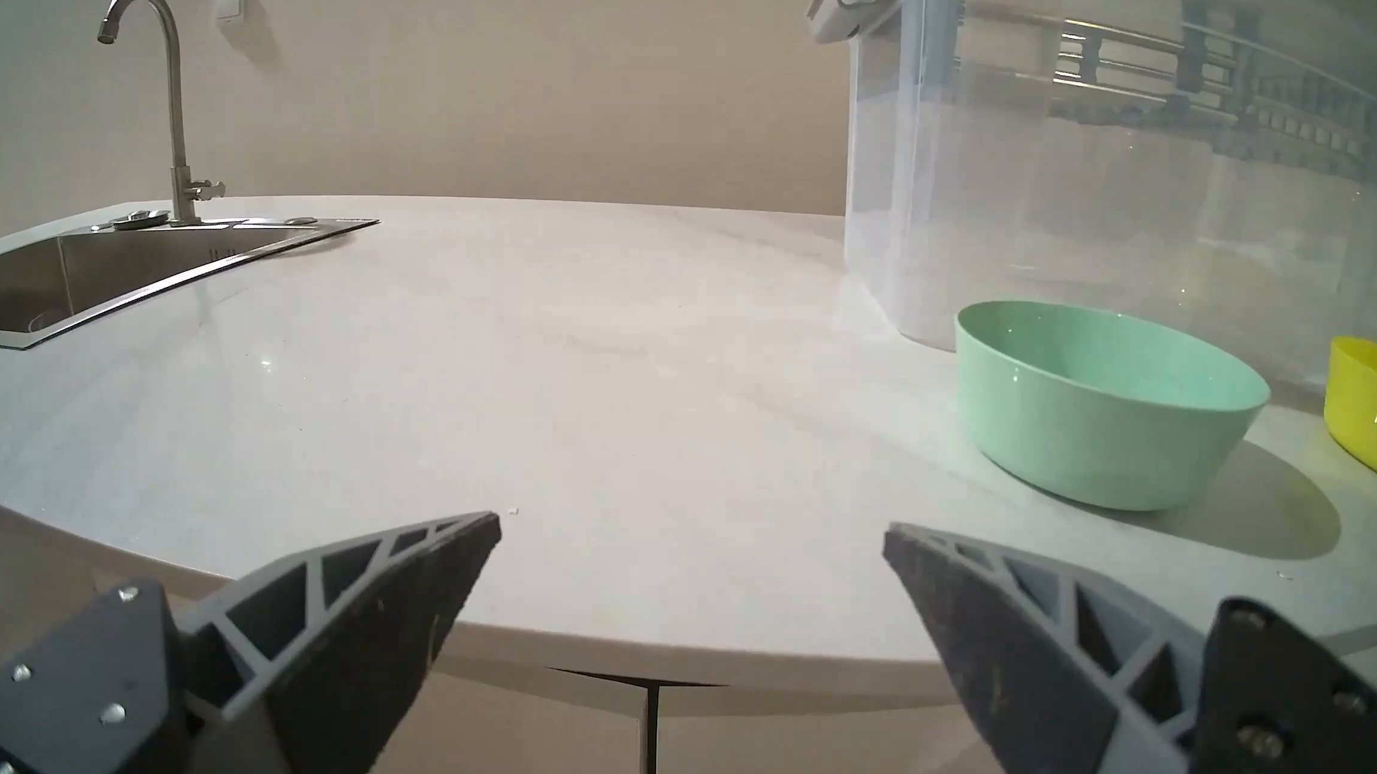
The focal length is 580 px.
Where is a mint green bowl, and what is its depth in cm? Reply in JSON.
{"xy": [1111, 401], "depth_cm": 16.4}
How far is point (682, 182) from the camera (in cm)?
115.5
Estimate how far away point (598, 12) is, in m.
1.041
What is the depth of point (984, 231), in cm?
30.7
